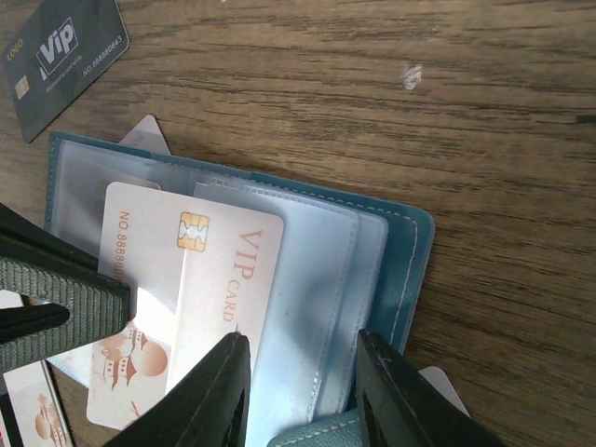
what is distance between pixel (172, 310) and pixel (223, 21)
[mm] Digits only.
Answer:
99
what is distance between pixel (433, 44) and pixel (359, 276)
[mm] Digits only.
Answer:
64
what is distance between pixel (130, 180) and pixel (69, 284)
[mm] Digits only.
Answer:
41
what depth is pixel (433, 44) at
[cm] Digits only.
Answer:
9.4
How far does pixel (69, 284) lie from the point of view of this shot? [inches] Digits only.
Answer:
4.0
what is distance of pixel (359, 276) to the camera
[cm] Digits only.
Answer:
9.4
